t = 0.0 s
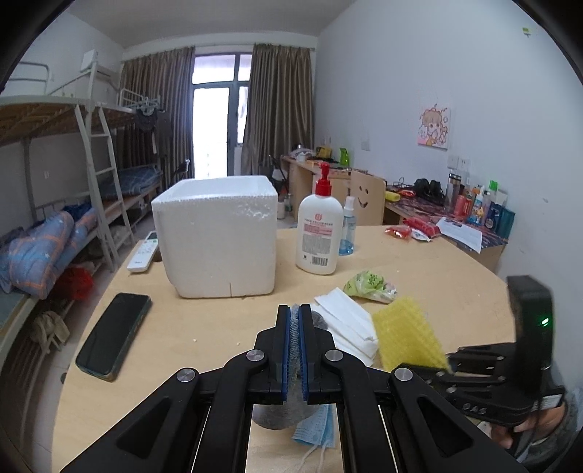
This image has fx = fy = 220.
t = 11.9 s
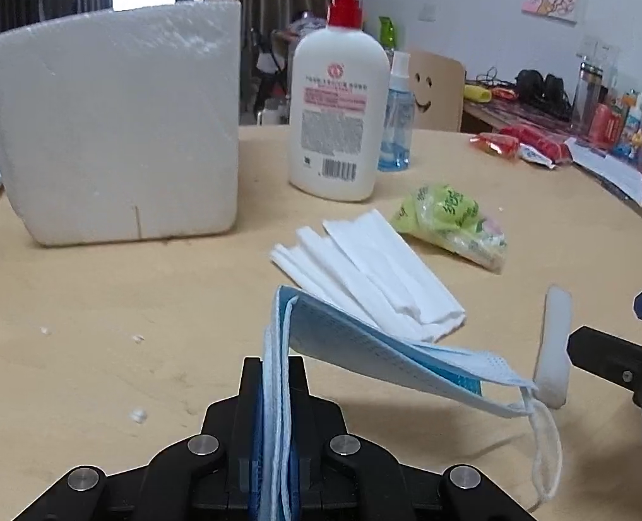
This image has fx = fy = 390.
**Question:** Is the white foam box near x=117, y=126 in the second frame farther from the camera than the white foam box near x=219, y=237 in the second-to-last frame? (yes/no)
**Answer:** no

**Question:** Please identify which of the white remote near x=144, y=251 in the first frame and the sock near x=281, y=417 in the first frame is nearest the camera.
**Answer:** the sock

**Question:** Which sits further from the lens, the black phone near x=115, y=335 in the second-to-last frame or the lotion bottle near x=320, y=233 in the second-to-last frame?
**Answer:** the lotion bottle

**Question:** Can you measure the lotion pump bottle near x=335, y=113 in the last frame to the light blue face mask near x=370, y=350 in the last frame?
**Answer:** 9.0 inches

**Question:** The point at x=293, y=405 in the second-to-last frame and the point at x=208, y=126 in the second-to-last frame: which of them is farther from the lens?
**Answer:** the point at x=208, y=126 in the second-to-last frame

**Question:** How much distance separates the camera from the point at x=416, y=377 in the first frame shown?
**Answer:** 2.4 inches

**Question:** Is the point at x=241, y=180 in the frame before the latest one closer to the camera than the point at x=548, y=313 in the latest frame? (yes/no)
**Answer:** no

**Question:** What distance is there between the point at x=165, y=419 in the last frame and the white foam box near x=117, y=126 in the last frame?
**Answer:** 6.8 inches

